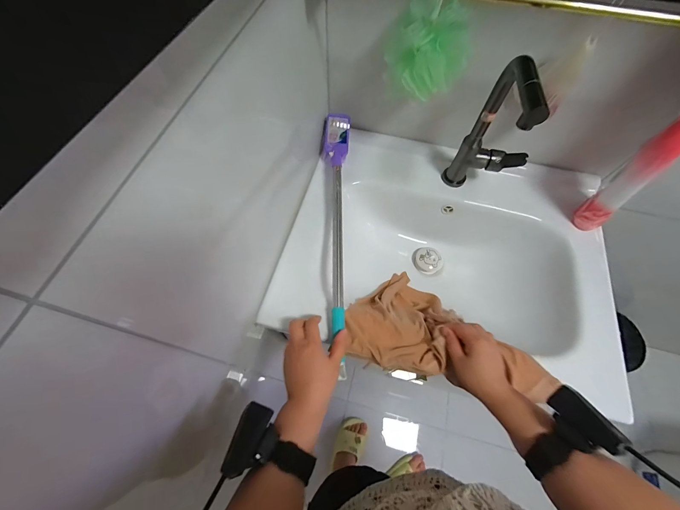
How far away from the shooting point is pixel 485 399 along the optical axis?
39.3cm

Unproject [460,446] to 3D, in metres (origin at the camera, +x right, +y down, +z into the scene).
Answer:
(0.489, 0.783, 1.176)

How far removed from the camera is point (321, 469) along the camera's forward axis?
114.0 cm

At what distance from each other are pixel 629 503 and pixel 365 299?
41.4cm

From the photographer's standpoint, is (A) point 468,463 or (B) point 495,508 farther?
(A) point 468,463

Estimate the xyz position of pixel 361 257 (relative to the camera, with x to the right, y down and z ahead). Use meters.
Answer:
(0.048, 0.007, 0.657)

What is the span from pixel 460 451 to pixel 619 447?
1.094 m

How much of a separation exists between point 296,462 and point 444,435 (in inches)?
44.38

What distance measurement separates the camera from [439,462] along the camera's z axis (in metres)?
1.199

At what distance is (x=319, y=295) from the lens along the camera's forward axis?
1.726 feet

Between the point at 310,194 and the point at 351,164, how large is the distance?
0.122 metres

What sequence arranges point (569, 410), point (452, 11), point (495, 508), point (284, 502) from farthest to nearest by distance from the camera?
point (452, 11) > point (569, 410) > point (284, 502) > point (495, 508)

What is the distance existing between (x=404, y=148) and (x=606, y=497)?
0.634m

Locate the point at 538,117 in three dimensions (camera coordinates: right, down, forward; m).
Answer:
(0.232, -0.161, 0.338)

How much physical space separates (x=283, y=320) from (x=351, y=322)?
11.6 centimetres

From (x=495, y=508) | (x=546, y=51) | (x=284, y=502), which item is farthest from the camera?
(x=546, y=51)

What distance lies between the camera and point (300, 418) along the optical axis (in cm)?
35.2

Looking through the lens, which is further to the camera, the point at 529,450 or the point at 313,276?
the point at 313,276

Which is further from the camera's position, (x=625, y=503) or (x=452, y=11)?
(x=452, y=11)

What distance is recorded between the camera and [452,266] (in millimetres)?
695

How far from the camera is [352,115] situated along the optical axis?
673 millimetres

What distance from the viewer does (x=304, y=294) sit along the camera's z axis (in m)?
0.530

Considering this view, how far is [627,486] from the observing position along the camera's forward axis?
27.3 cm
